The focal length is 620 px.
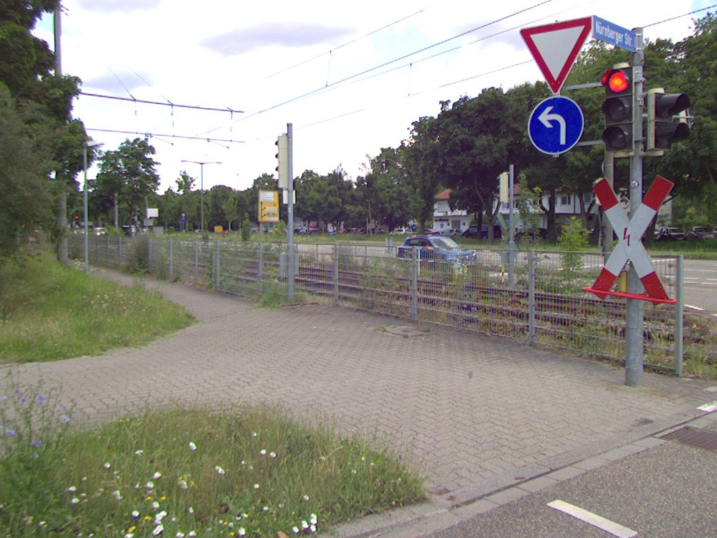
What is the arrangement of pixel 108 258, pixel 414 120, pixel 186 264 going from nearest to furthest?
pixel 186 264, pixel 108 258, pixel 414 120

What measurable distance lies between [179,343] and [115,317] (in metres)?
1.69

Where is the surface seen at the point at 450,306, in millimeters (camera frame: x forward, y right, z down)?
(10859, 1575, 611)

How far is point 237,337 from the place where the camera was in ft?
29.1

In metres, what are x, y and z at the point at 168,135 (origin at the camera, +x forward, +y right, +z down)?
(28.92, -9.09, -6.16)

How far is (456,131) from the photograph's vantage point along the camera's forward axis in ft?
168

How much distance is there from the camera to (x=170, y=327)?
9.37m

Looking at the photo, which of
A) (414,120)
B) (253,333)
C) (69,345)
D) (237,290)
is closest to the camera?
(69,345)

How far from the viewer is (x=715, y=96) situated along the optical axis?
3823 cm

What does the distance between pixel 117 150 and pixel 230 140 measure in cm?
5004

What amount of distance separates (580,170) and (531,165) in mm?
7737

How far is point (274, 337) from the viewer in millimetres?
8850

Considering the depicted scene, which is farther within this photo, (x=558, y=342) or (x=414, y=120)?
(x=414, y=120)

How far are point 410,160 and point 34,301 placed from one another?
69.0 meters

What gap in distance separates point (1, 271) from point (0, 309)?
4.67ft

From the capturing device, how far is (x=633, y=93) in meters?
44.3

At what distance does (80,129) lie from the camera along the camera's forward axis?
881 inches

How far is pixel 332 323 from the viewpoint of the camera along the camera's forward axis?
10.3 meters

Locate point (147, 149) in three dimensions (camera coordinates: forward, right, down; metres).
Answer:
(75.79, -26.45, -14.37)

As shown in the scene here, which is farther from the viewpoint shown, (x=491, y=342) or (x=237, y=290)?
(x=237, y=290)

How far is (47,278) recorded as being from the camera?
1159 cm

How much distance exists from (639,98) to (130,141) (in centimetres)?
5689

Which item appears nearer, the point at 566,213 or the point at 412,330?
the point at 412,330
